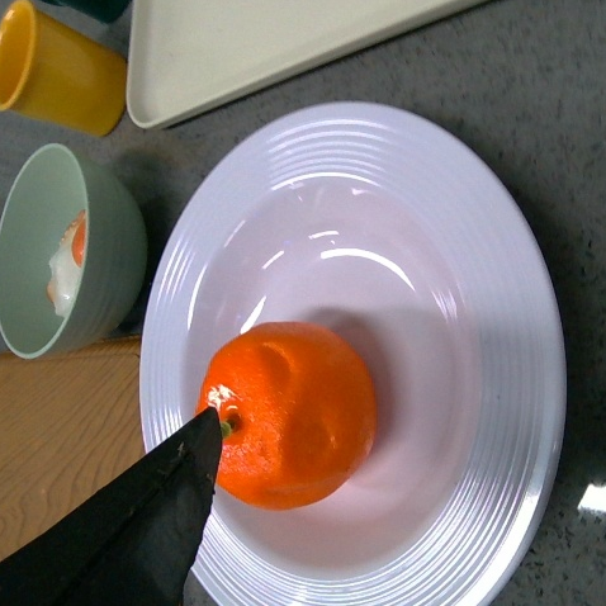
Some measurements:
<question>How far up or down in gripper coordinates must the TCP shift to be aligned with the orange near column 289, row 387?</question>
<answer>Move the gripper 4.3 centimeters down.</answer>
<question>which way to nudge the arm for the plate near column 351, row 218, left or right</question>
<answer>Confirmed: left.</answer>
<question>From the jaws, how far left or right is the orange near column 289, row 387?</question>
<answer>Around 3.8 centimeters left.</answer>
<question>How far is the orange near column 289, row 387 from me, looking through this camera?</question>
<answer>It's 17.7 centimeters away.</answer>
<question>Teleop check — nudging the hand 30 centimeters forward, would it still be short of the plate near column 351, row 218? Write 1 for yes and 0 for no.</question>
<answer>0</answer>
